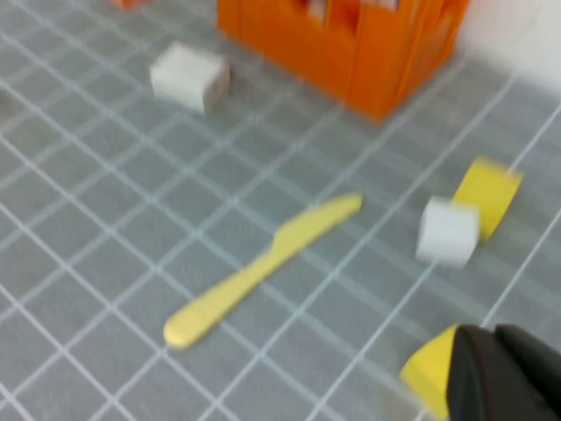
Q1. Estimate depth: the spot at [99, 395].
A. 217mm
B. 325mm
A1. B

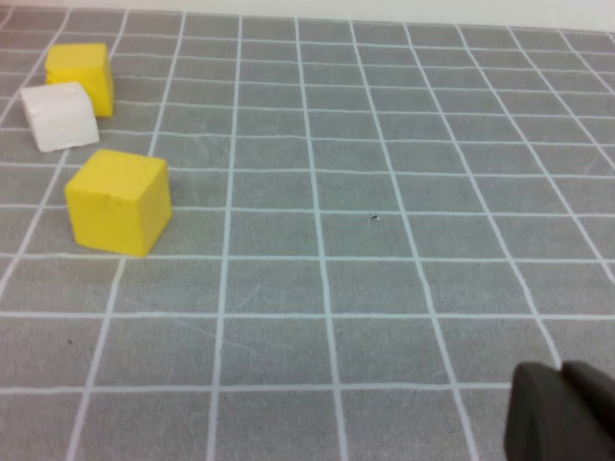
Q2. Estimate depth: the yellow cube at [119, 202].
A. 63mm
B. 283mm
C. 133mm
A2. B

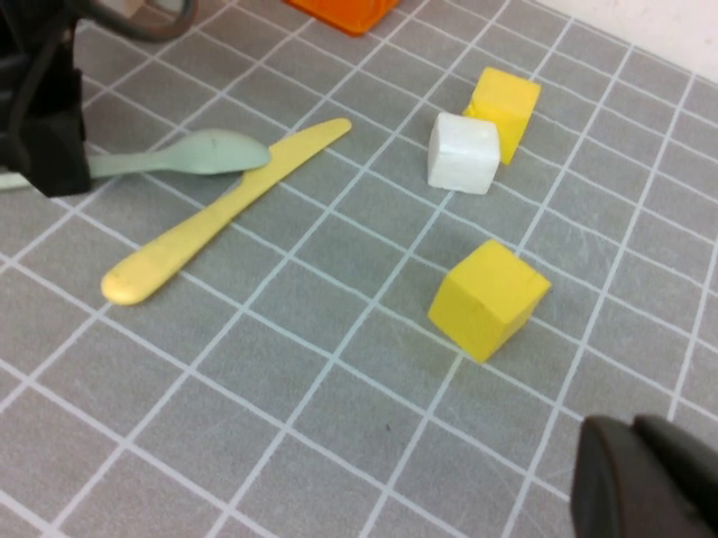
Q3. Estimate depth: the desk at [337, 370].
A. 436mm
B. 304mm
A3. B

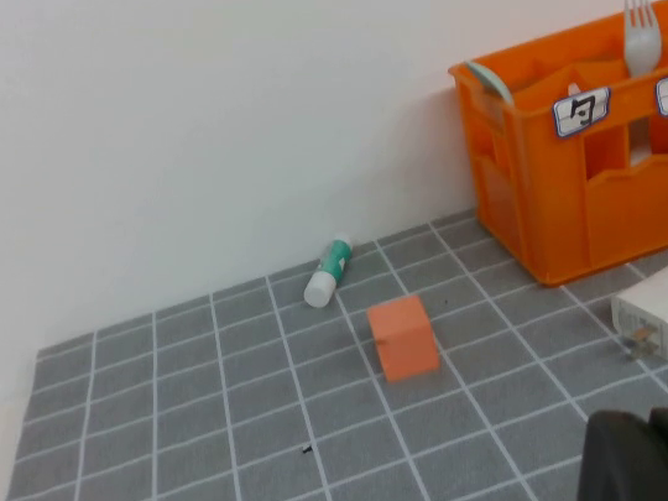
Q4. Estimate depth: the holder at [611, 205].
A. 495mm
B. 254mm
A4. A

